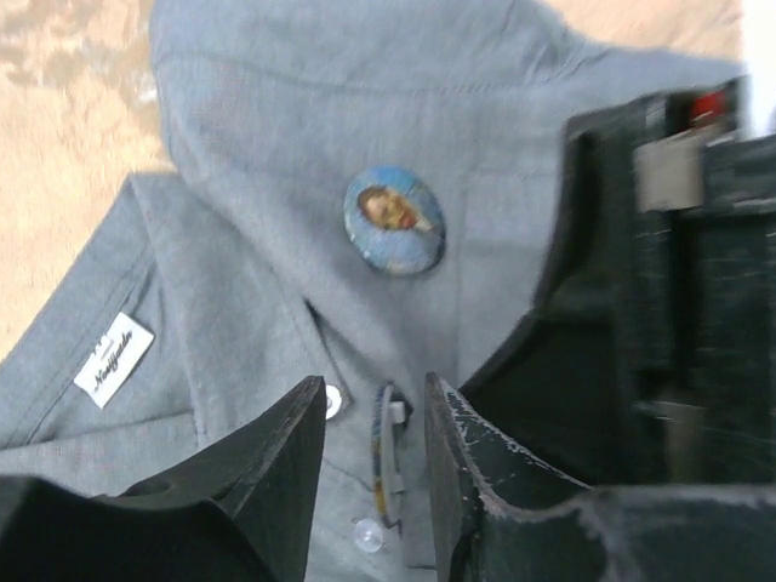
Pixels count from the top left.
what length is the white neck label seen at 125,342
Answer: 3.3 cm
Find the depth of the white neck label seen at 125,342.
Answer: 20.7 cm
